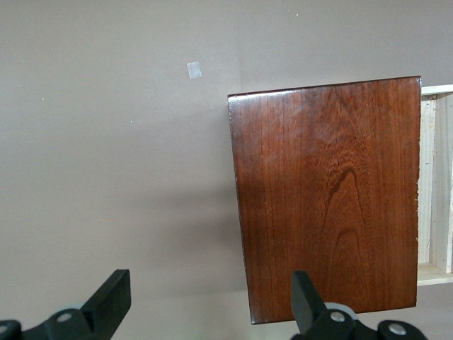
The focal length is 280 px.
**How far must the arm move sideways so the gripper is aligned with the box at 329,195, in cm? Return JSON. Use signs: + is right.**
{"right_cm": 15.1}

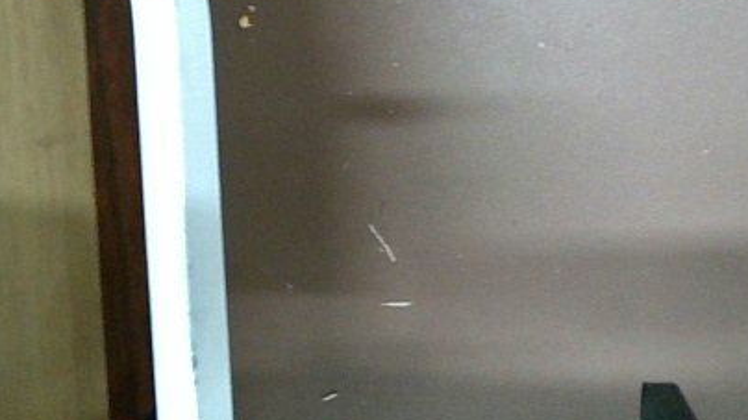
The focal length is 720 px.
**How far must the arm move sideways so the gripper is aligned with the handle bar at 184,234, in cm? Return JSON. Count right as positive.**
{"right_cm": -3.7}

